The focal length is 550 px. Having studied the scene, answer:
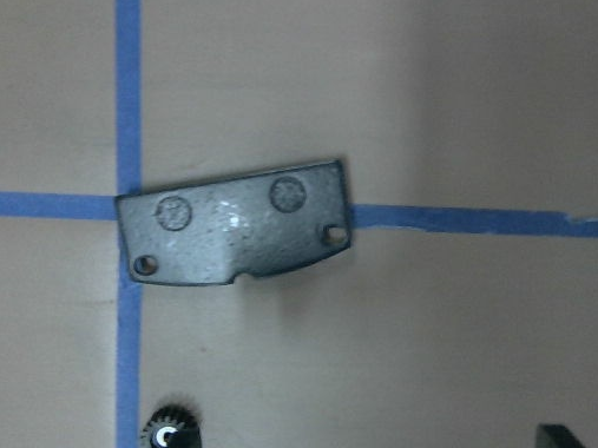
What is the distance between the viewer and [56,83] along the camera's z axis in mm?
220

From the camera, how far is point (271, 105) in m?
0.22

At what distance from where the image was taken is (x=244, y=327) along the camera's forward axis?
227 millimetres

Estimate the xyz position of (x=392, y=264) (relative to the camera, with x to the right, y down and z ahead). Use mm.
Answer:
(38, 17, 221)

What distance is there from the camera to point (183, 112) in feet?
0.72

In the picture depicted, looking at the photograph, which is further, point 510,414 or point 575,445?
point 510,414

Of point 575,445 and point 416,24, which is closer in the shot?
point 575,445

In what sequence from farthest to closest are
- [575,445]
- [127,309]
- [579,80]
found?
[127,309] > [579,80] > [575,445]

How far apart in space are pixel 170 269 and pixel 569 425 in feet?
0.58

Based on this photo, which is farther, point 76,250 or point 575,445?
point 76,250

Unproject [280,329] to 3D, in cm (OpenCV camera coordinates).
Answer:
(-0.8, 4.4, 22.6)

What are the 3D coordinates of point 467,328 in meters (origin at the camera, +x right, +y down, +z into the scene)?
(0.070, 0.043, 0.222)

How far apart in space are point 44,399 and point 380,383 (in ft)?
0.47

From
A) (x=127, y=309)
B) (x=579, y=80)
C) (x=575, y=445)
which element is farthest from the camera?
(x=127, y=309)

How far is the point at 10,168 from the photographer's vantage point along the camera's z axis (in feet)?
0.74

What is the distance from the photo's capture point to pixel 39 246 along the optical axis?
0.748ft

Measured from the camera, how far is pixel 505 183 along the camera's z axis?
0.703ft

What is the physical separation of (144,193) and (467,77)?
0.435 feet

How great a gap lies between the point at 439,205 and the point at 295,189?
0.06 meters

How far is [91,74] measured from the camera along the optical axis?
0.22 m

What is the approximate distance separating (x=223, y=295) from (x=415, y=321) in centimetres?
8.0

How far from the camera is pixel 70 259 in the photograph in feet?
0.75

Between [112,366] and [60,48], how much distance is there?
12.9 cm
